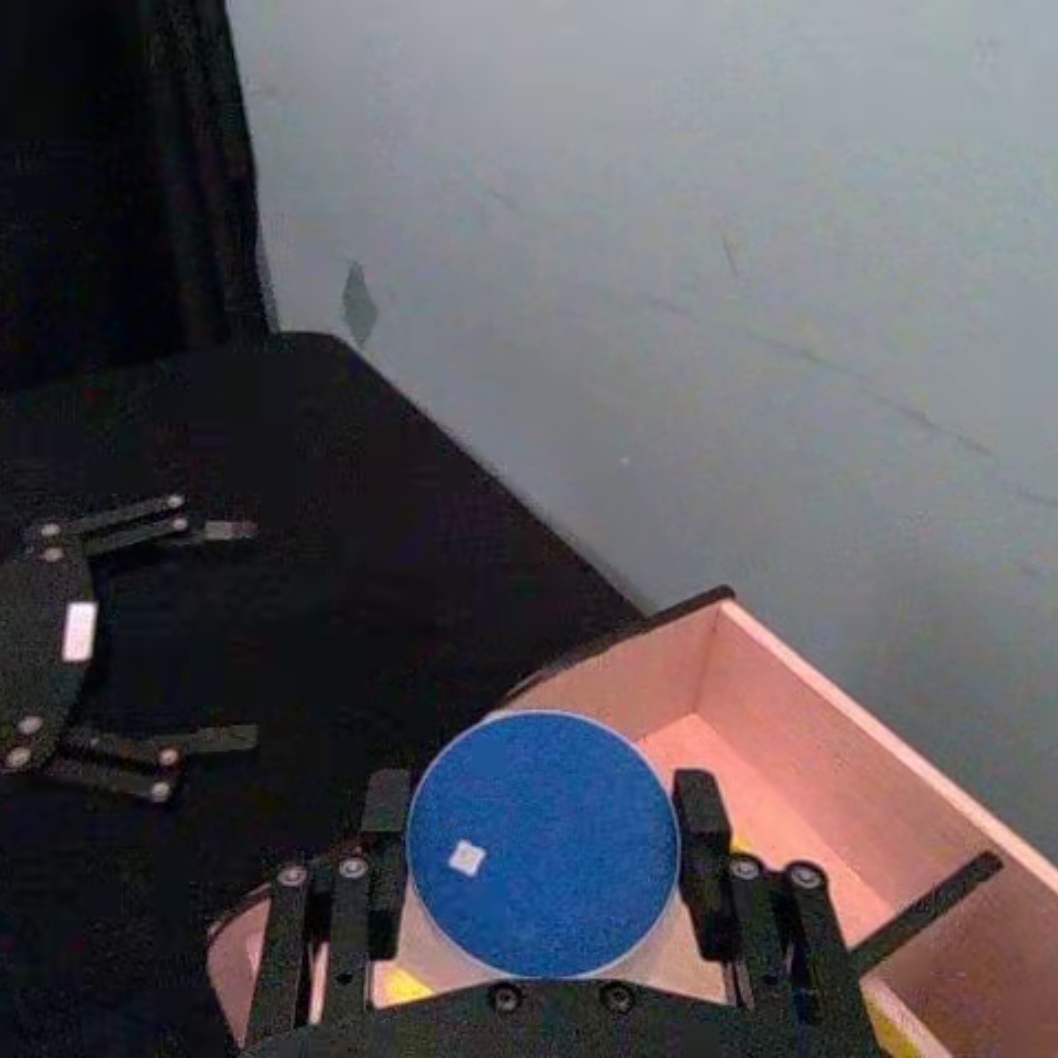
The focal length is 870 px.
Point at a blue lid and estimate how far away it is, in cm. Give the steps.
Location: (547, 843)
Edge pixels: (406, 845), (677, 845)
Size in pixels = 677 − 406 = 271 px
True size ≈ 4.7 cm
Depth = focal length × true size / size in pixels = 870 × 4.7 / 271 = 15.1 cm
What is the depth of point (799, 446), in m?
0.363
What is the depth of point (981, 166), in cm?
26.1
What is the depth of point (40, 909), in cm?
34.2
